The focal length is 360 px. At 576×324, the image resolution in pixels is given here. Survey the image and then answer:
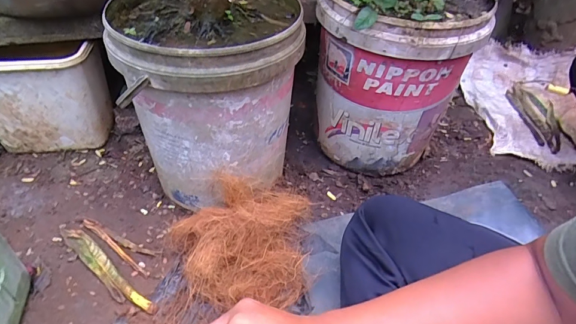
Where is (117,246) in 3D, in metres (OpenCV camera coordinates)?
(-0.307, 0.152, 0.651)

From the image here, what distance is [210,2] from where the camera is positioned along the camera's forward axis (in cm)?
53.4

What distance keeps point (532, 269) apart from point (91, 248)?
653 mm

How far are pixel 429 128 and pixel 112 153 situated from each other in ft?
2.300

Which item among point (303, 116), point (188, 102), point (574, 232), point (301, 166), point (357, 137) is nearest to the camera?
point (574, 232)

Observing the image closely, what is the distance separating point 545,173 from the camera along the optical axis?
83.8 cm

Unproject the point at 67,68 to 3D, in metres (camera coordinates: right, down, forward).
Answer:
(-0.420, -0.178, 0.678)

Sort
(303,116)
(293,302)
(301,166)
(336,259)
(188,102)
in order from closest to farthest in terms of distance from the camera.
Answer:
(188,102)
(293,302)
(336,259)
(301,166)
(303,116)

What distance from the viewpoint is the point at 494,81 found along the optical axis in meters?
1.071

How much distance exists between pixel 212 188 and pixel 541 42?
1086mm

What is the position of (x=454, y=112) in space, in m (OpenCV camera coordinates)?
(0.451, -0.135, 0.986)

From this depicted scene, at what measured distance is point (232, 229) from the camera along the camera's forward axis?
0.575 meters

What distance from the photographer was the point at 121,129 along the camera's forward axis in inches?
34.23

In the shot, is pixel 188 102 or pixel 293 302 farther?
pixel 293 302

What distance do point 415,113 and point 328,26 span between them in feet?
0.741

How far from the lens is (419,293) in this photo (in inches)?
14.80

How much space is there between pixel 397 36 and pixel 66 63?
595 mm

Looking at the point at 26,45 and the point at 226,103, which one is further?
the point at 26,45

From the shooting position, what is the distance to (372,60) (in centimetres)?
59.6

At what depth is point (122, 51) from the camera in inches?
18.90

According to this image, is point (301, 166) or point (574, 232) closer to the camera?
point (574, 232)

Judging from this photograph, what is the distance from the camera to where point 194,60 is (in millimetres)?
456

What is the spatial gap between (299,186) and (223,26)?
36.3 centimetres
